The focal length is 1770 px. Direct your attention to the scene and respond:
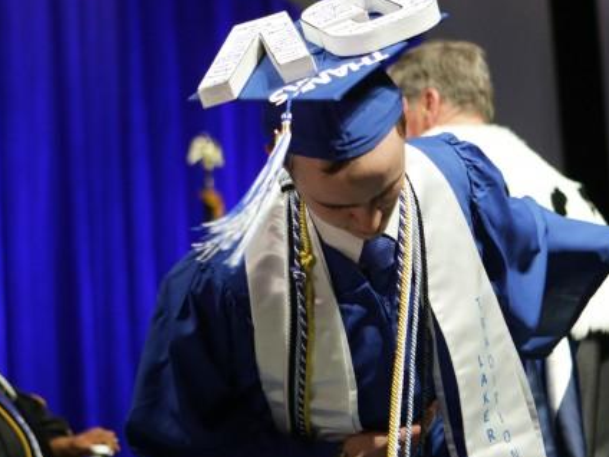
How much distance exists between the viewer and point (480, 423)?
2588 millimetres

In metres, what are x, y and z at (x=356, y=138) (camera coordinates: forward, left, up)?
(2.42, -0.07, 0.12)

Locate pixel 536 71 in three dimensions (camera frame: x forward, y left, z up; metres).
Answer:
(7.46, -0.98, 0.67)

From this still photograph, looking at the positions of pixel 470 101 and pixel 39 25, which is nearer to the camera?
pixel 470 101

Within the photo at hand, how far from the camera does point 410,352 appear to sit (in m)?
2.58

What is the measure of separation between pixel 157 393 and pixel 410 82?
1.50 meters

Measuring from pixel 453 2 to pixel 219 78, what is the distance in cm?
498

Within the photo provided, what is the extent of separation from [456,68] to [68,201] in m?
3.22

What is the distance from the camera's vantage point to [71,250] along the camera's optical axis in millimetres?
6851

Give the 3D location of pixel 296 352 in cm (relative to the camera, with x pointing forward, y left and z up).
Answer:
(257, 1, -18)

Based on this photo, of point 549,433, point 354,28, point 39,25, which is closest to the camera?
point 354,28

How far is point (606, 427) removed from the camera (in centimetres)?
397

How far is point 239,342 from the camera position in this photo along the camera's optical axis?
261cm

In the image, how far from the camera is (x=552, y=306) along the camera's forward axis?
2777 millimetres

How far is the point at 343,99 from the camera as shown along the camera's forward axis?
2.42 m

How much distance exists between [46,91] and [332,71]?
15.1 ft

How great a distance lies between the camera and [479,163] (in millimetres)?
2760

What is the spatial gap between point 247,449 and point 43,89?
4444 millimetres

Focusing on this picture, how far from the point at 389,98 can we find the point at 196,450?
0.60m

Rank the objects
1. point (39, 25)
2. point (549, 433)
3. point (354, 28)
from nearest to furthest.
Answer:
point (354, 28)
point (549, 433)
point (39, 25)

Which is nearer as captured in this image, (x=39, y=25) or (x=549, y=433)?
(x=549, y=433)

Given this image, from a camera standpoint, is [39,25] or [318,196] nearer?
[318,196]

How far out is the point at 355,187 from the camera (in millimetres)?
2460
